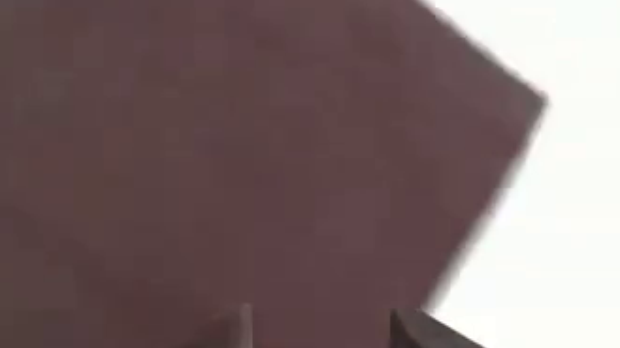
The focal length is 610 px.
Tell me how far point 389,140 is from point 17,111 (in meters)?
0.11

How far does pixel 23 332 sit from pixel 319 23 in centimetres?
13.1

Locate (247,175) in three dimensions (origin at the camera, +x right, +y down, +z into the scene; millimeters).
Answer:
(-19, 1, 181)

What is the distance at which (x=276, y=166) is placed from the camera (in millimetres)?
184

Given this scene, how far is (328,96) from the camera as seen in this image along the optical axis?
19.6cm

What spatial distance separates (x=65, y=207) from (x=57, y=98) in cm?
3.4

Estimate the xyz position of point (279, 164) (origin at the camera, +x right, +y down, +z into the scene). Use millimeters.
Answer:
(-9, -3, 185)

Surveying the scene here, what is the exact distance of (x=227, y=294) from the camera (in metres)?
0.17

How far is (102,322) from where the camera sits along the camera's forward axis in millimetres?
158

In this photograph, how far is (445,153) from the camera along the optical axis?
0.20m

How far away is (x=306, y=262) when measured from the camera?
0.577 ft

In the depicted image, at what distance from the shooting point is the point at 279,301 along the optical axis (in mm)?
169

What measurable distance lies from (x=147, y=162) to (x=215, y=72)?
3.7 cm

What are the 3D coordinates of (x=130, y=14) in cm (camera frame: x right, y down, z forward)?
(-5.6, -5.0, 19.1)

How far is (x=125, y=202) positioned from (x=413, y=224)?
8.6 centimetres

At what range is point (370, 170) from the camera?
190 mm

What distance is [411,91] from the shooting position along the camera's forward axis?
0.20m
